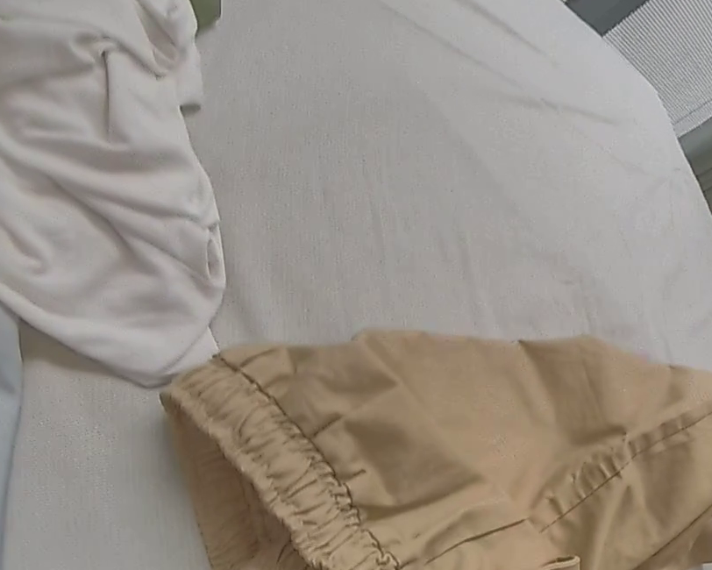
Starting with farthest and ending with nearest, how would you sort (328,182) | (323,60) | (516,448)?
(323,60), (328,182), (516,448)

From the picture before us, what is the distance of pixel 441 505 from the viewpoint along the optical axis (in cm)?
18.7

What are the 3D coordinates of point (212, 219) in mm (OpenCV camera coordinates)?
(-79, -36, 258)

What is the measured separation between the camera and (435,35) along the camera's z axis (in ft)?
1.680

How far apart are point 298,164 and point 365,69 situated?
147mm

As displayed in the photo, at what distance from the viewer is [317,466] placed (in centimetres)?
17.1

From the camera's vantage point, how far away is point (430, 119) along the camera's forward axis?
1.396ft

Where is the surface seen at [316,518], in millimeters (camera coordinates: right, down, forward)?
(-18, 84, 158)

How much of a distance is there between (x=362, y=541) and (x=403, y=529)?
0.82 inches

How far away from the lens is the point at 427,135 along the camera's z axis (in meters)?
0.412

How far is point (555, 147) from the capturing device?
548 mm

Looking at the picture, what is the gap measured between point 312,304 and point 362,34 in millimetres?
299

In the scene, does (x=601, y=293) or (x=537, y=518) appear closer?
(x=537, y=518)

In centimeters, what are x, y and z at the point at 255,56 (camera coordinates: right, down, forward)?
(-8.5, -17.4, 35.0)

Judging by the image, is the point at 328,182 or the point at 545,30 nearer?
the point at 328,182

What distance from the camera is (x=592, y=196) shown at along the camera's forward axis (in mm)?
548

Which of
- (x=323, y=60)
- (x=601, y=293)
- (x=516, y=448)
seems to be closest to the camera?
(x=516, y=448)

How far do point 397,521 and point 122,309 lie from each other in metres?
0.159

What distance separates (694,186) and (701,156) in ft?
2.154

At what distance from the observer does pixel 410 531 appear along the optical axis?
172mm

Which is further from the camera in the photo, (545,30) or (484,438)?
(545,30)

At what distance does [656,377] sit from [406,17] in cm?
46.7

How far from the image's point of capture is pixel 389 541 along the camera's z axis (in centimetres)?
16.5
